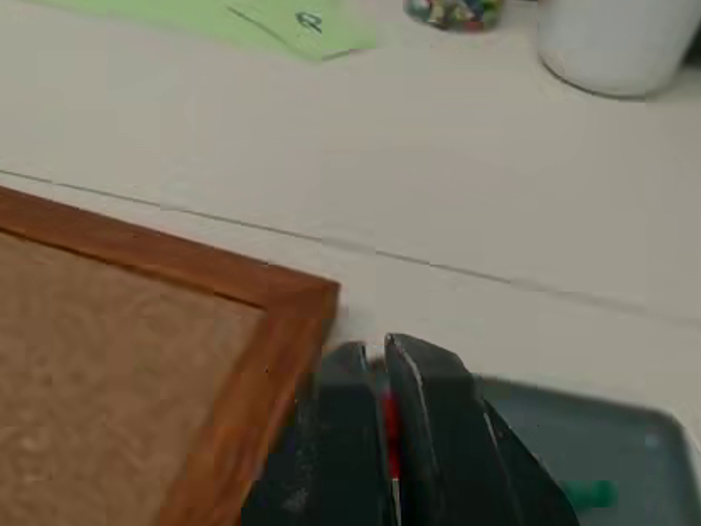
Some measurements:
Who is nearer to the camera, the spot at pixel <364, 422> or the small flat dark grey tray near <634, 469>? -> The spot at pixel <364, 422>.
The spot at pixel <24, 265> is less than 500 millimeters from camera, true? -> Yes.
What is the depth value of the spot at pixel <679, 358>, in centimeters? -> About 24.3 centimeters.
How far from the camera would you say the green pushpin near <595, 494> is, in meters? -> About 0.183 meters.
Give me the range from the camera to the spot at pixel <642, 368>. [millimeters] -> About 235 millimeters.
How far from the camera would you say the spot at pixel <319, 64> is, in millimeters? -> About 375 millimeters.
